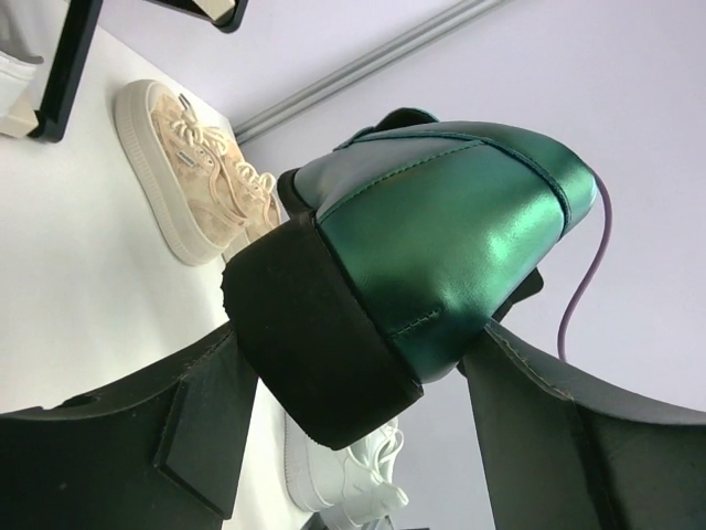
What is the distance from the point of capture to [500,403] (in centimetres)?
10.1

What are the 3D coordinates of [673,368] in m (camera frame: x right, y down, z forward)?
(0.502, 0.164, 0.680)

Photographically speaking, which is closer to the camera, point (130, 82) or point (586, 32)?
point (130, 82)

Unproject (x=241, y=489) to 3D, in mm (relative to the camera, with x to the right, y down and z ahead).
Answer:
(-127, 242, 462)

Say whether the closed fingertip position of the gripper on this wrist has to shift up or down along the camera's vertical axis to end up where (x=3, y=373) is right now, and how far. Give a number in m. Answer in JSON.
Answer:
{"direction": "down", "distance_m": 0.055}

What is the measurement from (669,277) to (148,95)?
32.07 inches

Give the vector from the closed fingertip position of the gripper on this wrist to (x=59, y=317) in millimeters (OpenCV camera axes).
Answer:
(-244, 23, 197)

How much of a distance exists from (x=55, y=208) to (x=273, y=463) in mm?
373

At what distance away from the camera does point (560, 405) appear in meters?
0.071

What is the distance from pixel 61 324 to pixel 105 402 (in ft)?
1.108

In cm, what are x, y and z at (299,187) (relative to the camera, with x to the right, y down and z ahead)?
(-2.2, -2.9, 16.2)

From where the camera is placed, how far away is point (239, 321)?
0.115 meters

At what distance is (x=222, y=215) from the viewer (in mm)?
520

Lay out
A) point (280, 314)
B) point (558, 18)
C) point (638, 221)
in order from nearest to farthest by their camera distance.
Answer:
1. point (280, 314)
2. point (638, 221)
3. point (558, 18)

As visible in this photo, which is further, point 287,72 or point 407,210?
point 287,72

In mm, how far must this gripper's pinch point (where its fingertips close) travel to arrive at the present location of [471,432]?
686

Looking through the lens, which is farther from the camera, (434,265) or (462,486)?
(462,486)

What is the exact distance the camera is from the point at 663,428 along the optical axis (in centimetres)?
4.6

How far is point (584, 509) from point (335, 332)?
6.4 cm

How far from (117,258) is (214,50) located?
434 millimetres

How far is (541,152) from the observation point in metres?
0.141

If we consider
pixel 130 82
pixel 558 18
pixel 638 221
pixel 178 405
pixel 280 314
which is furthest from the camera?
pixel 558 18

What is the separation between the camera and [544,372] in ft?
0.292

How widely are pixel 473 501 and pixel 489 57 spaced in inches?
31.54

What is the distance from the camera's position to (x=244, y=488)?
0.467 meters

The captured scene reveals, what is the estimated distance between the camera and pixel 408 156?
0.435ft

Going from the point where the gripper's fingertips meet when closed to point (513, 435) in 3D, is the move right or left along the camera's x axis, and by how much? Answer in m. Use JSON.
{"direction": "right", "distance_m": 0.032}
